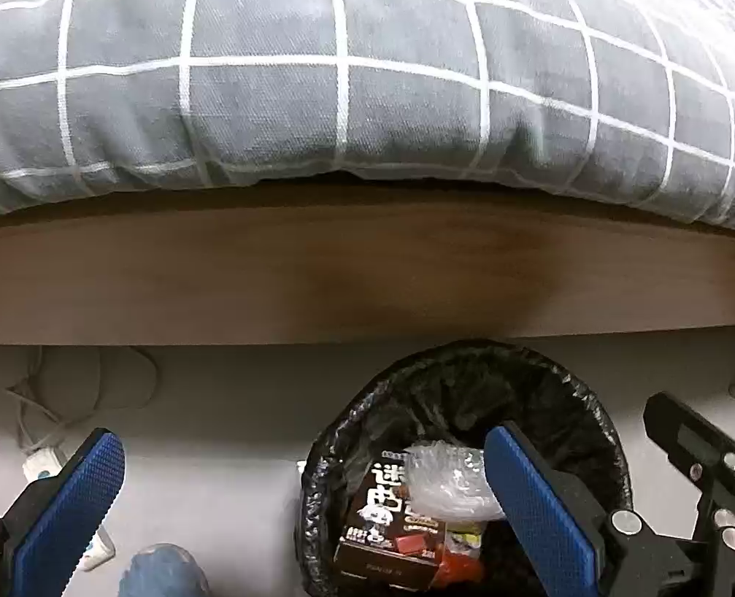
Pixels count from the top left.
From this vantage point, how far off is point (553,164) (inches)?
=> 6.3
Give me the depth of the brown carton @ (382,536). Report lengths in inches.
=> 13.9
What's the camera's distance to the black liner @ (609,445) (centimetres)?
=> 33.6
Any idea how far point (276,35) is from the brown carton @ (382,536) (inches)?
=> 14.7
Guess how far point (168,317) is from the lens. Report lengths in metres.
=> 0.283
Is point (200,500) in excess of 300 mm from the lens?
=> Yep.
